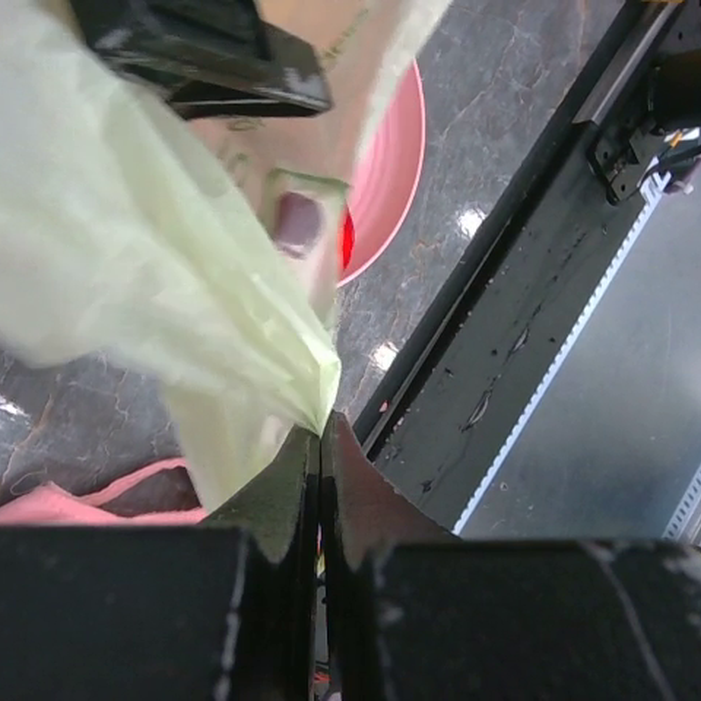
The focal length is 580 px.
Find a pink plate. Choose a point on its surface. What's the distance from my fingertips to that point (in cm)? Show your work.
Where the fingertips would meet: at (321, 424), depth ≈ 14.9 cm
Pink plate: at (386, 175), depth ≈ 36.5 cm
Ahead = object depth - fingertip depth = 36.5 - 14.9 = 21.6 cm
Right of the fingertips ≈ 3.9 cm
Down from the fingertips ≈ -13.1 cm
Straight-line distance = √(ahead² + right² + down²) = √(21.6² + 3.9² + (-13.1)²) = 25.6 cm
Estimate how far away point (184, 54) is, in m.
0.127
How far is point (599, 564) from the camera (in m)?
0.032
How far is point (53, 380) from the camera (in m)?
0.302
